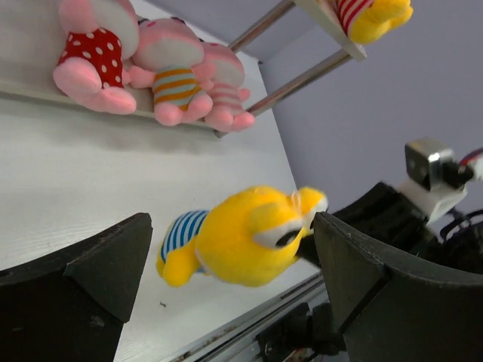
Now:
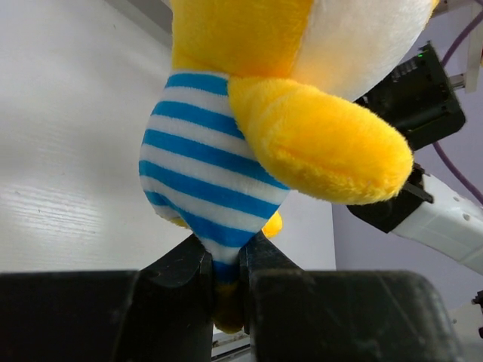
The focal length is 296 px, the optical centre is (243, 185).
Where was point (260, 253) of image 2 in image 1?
on the gripper
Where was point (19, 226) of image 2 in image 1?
out of view
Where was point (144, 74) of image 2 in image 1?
[31, 159]
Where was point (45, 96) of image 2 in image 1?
out of view
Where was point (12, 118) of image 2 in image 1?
out of view
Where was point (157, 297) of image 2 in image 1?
on the gripper
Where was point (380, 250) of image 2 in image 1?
hidden
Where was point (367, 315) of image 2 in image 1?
on the gripper
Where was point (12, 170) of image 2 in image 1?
out of view
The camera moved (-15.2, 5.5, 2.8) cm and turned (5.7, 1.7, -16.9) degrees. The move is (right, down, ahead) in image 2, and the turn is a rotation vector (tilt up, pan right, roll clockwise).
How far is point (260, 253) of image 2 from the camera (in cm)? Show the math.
Match in image 1: it moves with the camera, so can't triangulate
Depth by eye ~ 9.1 cm
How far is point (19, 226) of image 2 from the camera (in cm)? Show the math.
Match in image 1: out of view, so can't triangulate
Depth by eye ~ 22.2 cm
